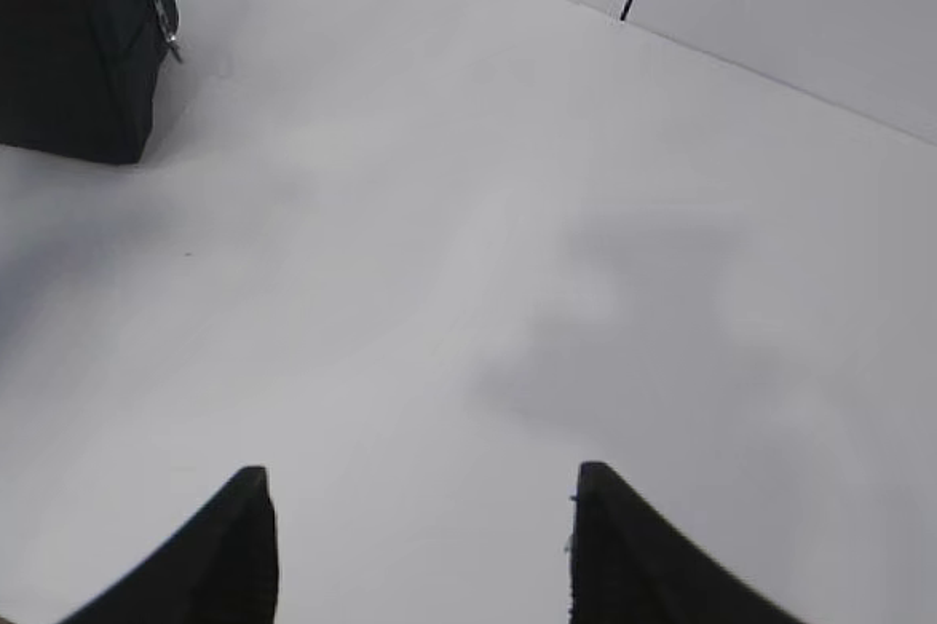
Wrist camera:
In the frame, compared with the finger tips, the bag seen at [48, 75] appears higher.
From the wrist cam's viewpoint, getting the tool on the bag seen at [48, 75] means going up.
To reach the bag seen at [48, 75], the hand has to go left.
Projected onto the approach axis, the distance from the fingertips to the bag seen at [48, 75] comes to 365 millimetres.
